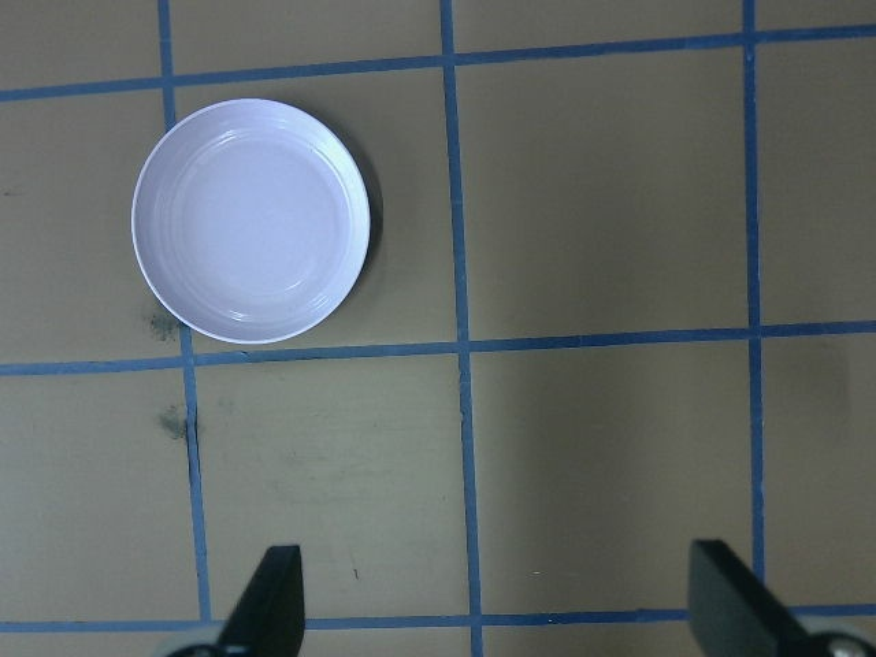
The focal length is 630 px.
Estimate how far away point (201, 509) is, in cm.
55.7
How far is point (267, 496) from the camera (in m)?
0.553
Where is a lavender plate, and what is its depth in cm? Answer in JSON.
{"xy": [251, 219], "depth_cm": 53.8}
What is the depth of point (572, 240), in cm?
52.7
